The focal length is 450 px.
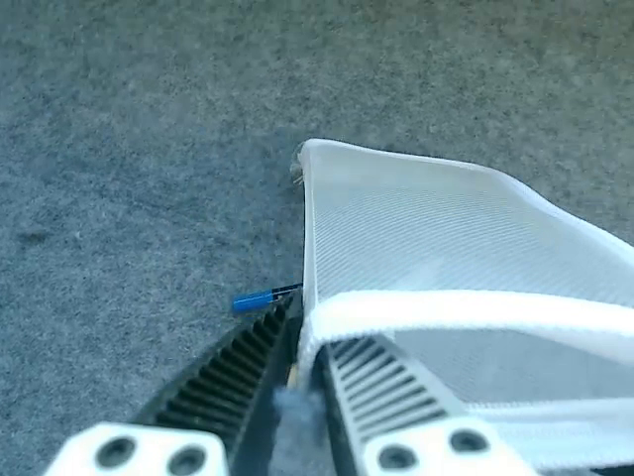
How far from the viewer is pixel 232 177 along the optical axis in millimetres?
308

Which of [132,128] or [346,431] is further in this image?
[132,128]

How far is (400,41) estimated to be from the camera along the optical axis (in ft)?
1.16

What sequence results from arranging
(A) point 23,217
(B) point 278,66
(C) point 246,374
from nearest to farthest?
(C) point 246,374
(A) point 23,217
(B) point 278,66

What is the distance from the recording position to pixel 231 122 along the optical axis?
32.0 centimetres

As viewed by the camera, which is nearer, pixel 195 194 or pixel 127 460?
pixel 127 460

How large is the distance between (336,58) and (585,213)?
0.706ft

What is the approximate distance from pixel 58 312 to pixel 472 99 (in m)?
0.32

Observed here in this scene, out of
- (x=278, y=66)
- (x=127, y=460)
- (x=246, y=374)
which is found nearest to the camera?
(x=127, y=460)

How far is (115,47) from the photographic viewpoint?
1.077 feet

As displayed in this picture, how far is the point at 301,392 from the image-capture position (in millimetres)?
109

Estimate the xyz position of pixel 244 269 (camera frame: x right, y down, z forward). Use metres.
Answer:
(-0.045, 0.022, 0.290)

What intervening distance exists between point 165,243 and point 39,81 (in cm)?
15.0

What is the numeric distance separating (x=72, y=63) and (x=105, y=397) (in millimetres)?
230

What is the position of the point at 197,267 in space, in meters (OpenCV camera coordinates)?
(-0.075, 0.020, 0.288)

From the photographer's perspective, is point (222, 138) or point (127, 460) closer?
point (127, 460)

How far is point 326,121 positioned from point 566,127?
0.18 metres

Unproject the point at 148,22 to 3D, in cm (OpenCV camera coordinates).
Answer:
(-12.4, -15.9, 33.7)

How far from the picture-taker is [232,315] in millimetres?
281

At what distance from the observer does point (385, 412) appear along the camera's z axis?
3.42 inches

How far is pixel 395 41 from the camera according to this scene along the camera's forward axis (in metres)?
0.35

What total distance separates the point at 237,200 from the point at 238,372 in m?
0.21

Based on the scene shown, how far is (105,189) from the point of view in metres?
0.30
